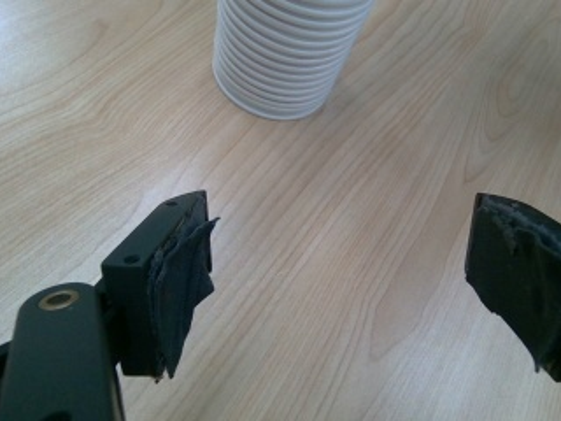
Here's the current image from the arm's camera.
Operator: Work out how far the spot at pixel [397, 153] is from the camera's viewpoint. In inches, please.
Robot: about 9 in
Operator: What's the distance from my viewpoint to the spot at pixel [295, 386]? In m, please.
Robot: about 0.16 m
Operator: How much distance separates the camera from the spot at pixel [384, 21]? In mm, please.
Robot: about 280 mm
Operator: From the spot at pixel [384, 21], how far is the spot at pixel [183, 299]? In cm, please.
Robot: about 27 cm
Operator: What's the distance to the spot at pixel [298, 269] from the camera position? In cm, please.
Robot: about 18 cm
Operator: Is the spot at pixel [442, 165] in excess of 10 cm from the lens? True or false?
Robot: true
